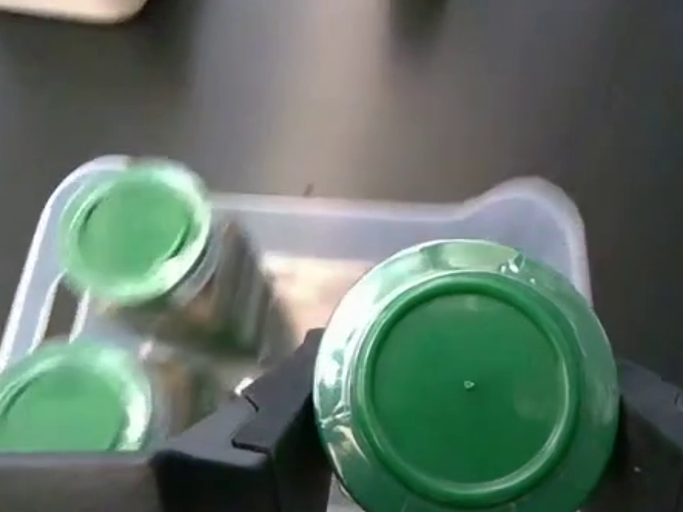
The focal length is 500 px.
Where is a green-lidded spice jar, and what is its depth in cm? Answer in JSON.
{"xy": [467, 394], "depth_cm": 7.2}
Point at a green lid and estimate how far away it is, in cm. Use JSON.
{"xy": [67, 403], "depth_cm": 14.3}
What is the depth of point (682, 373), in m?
0.254
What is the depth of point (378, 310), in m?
0.076
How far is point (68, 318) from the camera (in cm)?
24.4
